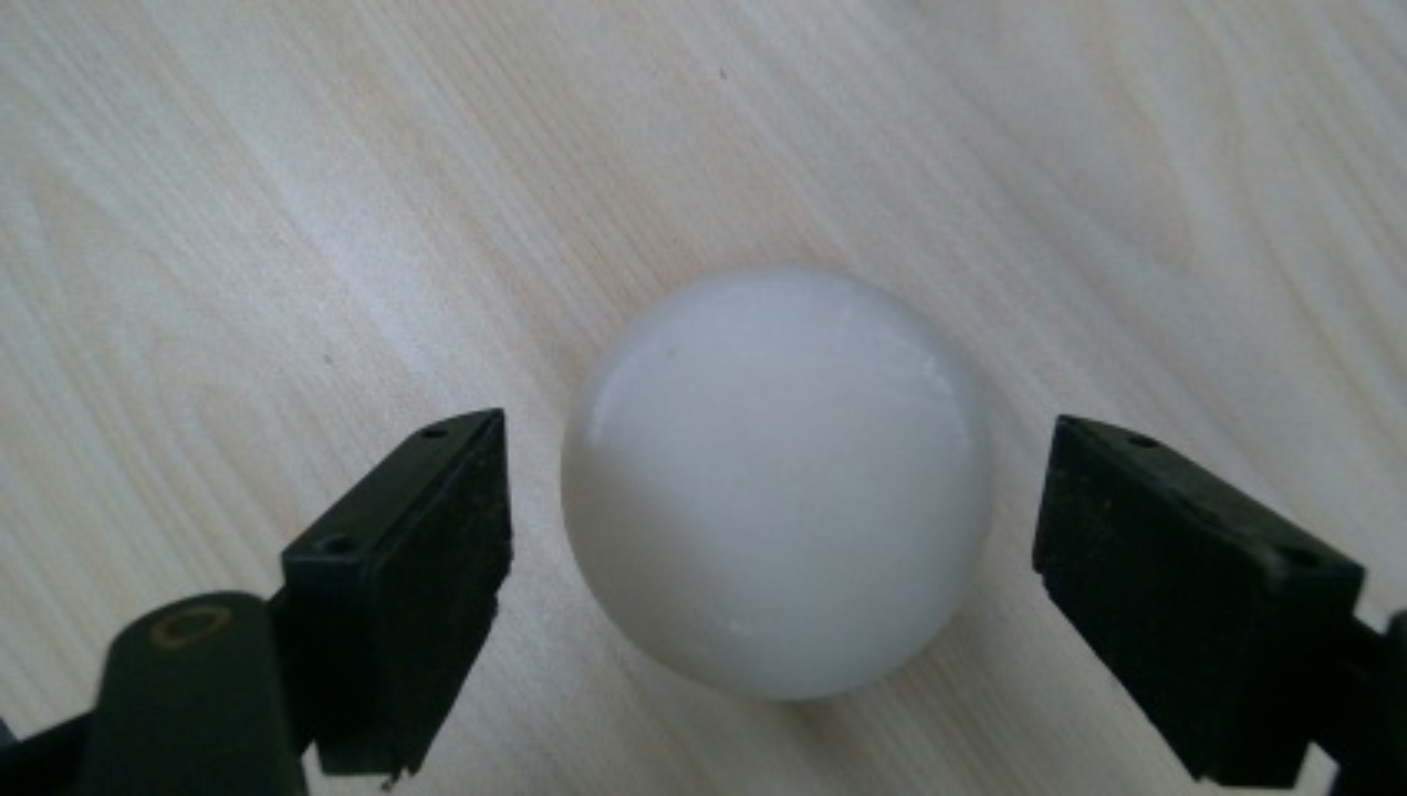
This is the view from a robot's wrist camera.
<question>how wide is the white ball @ [778, 456], more than 20 centimetres?</question>
<answer>no</answer>
<question>The white ball @ [778, 456] is how far from the camera? Answer in a sentence.</question>
<answer>The white ball @ [778, 456] has a depth from the camera of 10.2 centimetres.</answer>
